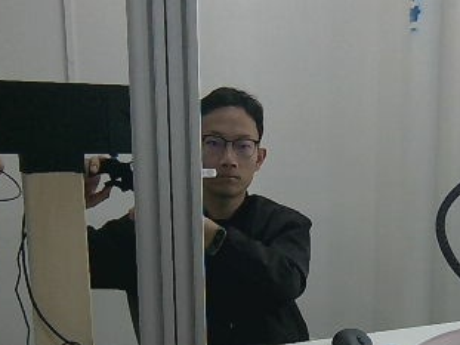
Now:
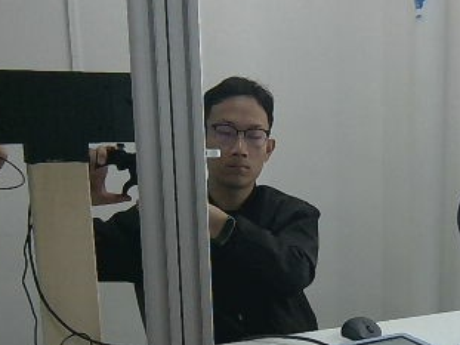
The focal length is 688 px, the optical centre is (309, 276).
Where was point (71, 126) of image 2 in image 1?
[68, 137]
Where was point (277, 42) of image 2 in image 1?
[272, 52]
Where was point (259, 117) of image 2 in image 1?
[248, 127]
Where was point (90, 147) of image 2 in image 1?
[86, 157]
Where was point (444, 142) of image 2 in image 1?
[437, 154]
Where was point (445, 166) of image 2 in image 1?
[438, 178]
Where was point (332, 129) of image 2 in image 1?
[326, 139]
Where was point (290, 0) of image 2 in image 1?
[286, 11]
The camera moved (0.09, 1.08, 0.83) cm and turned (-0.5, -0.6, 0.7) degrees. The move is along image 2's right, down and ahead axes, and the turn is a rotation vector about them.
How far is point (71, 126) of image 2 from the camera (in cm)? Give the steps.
Same point in image 1: (68, 137)
Lens distortion: small
Corrected for the turn = (68, 137) rotated by (0.5, 0.6, -0.7) degrees = (74, 134)
Disparity in y = 134 - 126 = 8 px, too small to triangulate
Depth ≈ 116.7 cm
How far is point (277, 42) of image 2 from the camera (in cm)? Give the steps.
Same point in image 1: (272, 52)
Lens distortion: small
Corrected for the turn = (272, 52) rotated by (0.5, 0.6, -0.7) degrees = (276, 46)
Disparity in y = 46 - 42 = 4 px, too small to triangulate
Depth ≈ 262.5 cm
